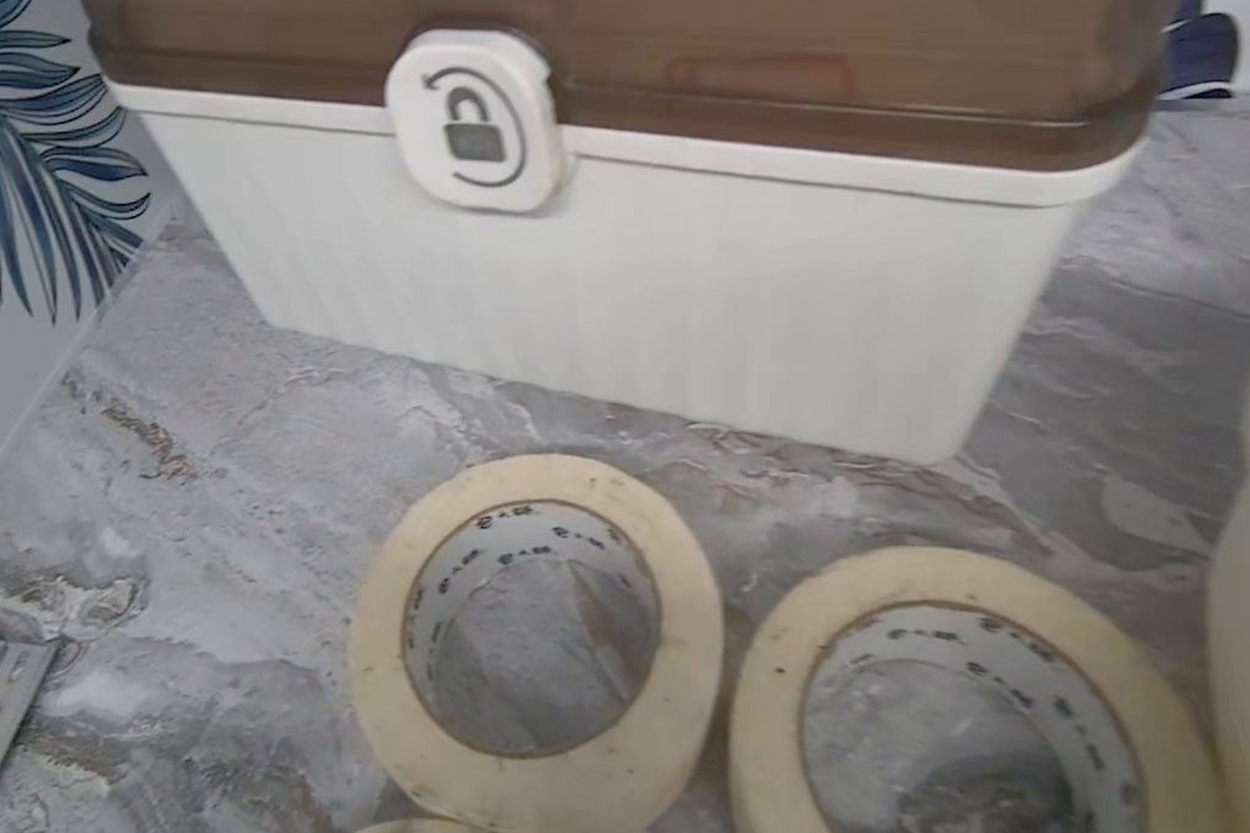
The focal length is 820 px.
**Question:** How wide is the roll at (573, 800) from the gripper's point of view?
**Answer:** 0.115 m

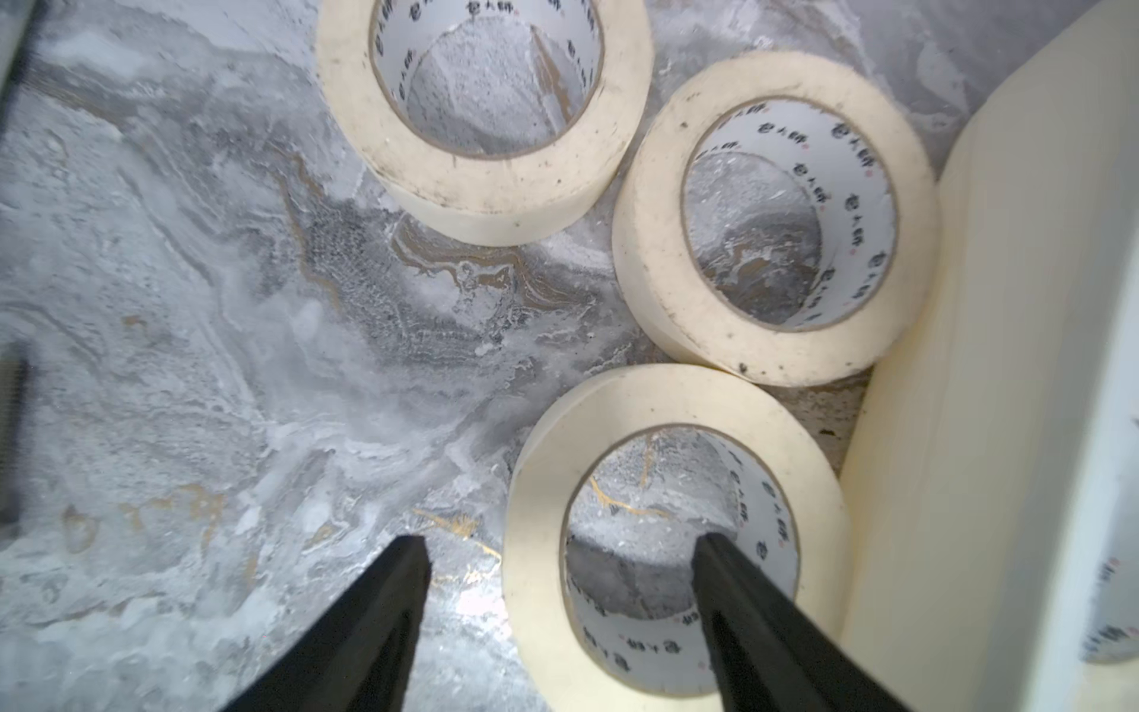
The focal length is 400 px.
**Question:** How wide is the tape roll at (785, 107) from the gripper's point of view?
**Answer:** 0.113 m

